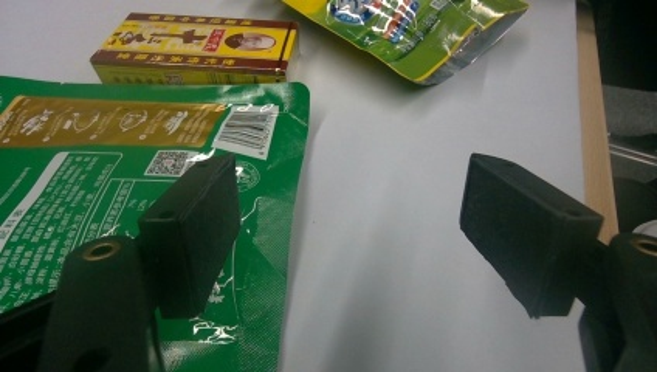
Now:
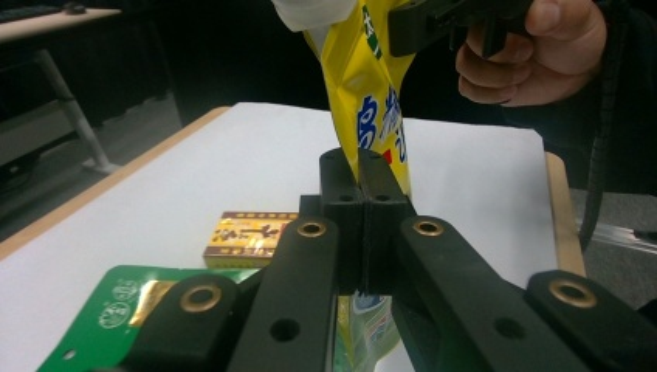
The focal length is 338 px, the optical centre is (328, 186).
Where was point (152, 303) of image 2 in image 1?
[13, 121]
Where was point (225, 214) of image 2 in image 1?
[132, 16]
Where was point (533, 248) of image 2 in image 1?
[550, 86]
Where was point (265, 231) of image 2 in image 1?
[188, 36]
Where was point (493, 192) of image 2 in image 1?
hidden
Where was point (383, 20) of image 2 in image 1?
out of view
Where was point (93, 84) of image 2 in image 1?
out of view
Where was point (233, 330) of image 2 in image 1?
on the gripper
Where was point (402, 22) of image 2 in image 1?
moved
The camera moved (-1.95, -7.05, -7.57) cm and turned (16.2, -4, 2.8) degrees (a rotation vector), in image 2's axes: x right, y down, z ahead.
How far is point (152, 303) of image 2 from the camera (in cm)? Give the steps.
In image 1: (13, 121)
Lens distortion: small
Without the rotation = (13, 121) rotated by (-16.2, 4, -2.8) degrees = (56, 232)
Shift in x = 56 - 152 = -96 px
Pixels from centre = 56 - 328 = -272 px
Depth = (focal length * move right - pixels from centre * move ahead) / shift = (338 * (-1.95) - (-272) * (-7.57)) / (-96) = (-659.1 - 2059.04) / (-96) = -2718.14 / (-96) = 28.3 cm
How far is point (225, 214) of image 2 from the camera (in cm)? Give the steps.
In image 1: (132, 16)
Lens distortion: small
Without the rotation = (132, 16) rotated by (-16.2, 4, -2.8) degrees = (173, 135)
Shift in y = 135 - 214 = -79 px
Pixels from centre = 135 - 186 = -51 px
Depth = (focal length * move down - pixels from centre * move ahead) / shift = (338 * (-7.05) - (-51) * (-7.57)) / (-79) = (-2382.9 - 386.07) / (-79) = -2768.97 / (-79) = 35.1 cm
